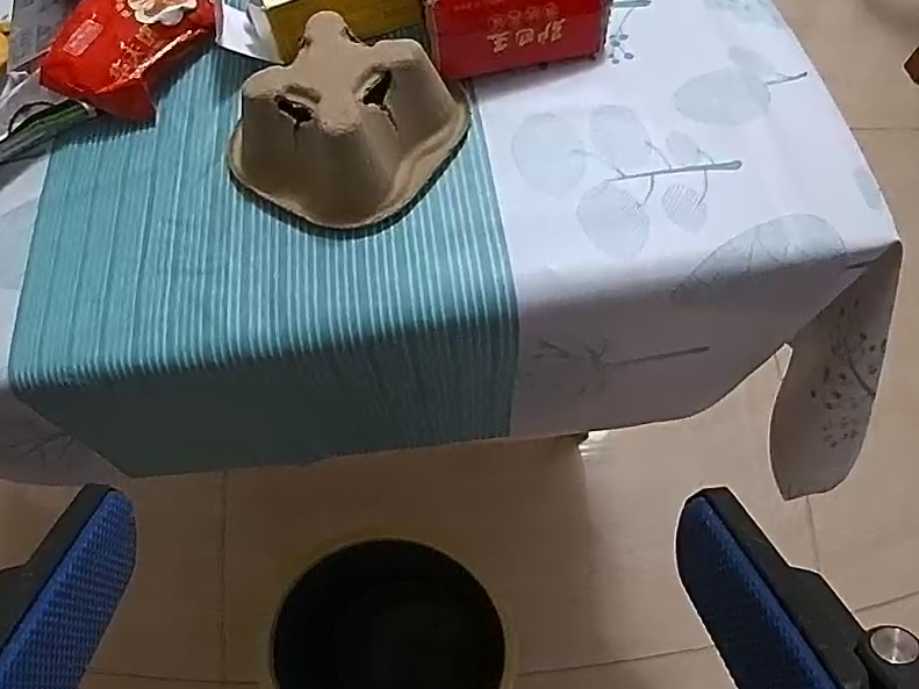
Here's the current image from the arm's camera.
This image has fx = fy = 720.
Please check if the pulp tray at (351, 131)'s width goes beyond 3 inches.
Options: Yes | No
Yes
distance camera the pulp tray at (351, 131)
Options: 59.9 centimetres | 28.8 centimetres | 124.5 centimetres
28.8 centimetres
